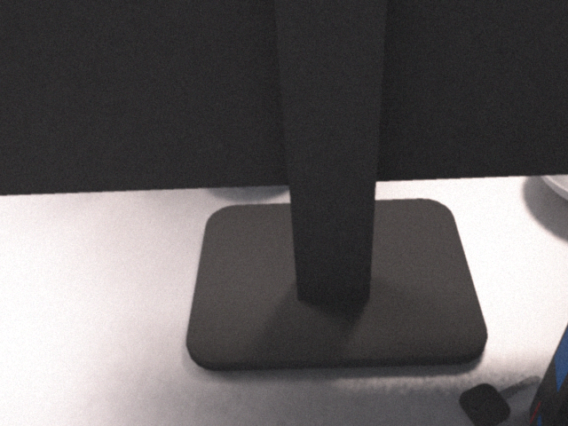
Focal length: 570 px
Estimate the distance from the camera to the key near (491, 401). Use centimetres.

37.2

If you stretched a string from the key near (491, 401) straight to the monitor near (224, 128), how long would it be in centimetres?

25.0

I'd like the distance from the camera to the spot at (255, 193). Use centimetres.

54.9

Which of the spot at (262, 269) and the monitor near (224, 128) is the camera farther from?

spot at (262, 269)

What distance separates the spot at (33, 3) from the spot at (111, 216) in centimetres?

25.6

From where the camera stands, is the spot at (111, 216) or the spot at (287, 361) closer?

spot at (287, 361)

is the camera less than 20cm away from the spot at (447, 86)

No

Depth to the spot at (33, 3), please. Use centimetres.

31.0

